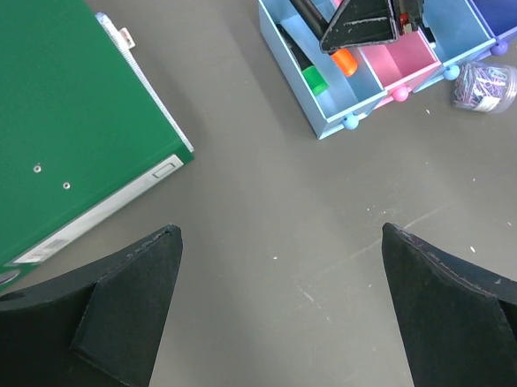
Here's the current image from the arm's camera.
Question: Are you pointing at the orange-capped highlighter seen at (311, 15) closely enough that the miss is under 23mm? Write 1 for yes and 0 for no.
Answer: 0

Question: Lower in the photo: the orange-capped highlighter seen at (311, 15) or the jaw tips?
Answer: the jaw tips

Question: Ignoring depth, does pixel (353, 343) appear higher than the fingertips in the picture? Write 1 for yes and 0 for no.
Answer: 0

